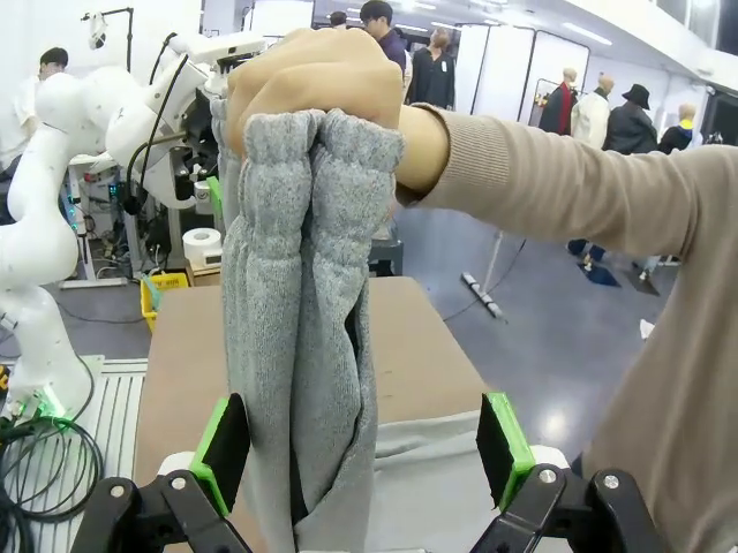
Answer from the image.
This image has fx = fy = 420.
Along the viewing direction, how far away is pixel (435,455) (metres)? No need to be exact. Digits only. 0.58
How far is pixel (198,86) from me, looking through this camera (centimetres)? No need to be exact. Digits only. 36
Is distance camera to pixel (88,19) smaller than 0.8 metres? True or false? False
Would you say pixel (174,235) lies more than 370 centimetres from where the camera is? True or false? False
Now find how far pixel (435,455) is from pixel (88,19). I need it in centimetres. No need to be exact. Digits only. 285
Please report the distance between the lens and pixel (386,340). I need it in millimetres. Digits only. 808
